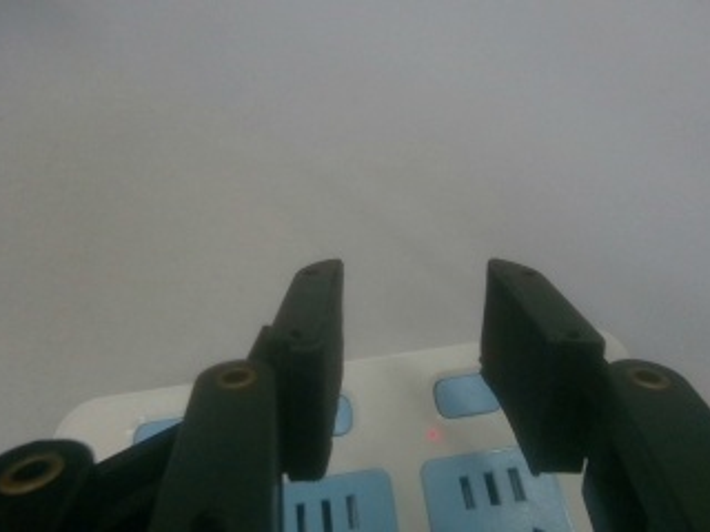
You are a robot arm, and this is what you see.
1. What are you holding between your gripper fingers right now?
Nothing, the gripper is open and empty.
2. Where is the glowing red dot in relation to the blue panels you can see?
The red dot is on the white surface between the blue panels.
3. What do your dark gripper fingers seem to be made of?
They seem to be made of black plastic with brass-coloured metal rings set into them.
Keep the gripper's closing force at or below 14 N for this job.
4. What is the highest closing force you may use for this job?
The highest closing force allowed is 14 N.
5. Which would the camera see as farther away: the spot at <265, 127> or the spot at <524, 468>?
spot at <265, 127>
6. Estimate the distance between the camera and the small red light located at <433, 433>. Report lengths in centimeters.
12.9
